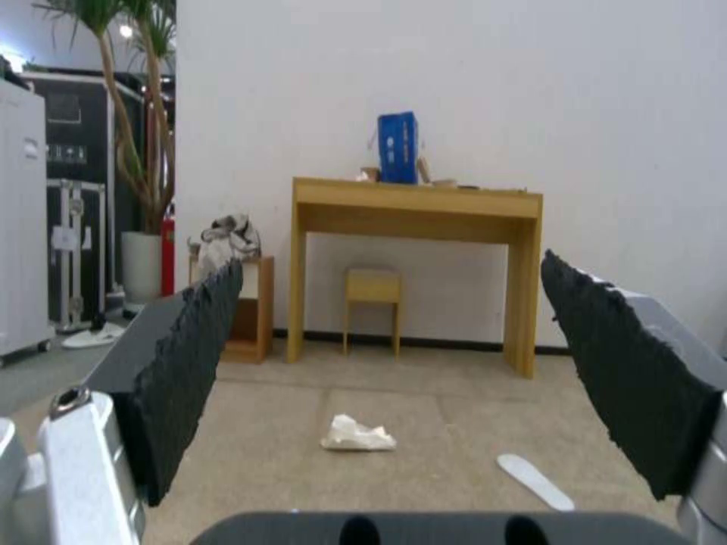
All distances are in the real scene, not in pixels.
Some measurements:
Q1. Please give distance of pixel x=324, y=325 from pixel x=348, y=380. Tell me briefly.
A1. They're about 0.68 metres apart.

Q2. Please give distance of pixel x=608, y=168 from pixel x=137, y=287. Tell me briefly.
A2. They're about 3.34 metres apart.

Q3. Please give distance of pixel x=447, y=56 from pixel x=602, y=457. Tell me briefly.
A3. They're about 1.92 metres apart.

Q4. Tell me the distance from the viewpoint to pixel x=608, y=168. Tell me briefly.
A4. Roughly 2.42 metres.

Q5. Taking pixel x=602, y=457 as the closer one, how much farther is pixel x=447, y=56? Tell me briefly.
A5. Roughly 1.05 metres.

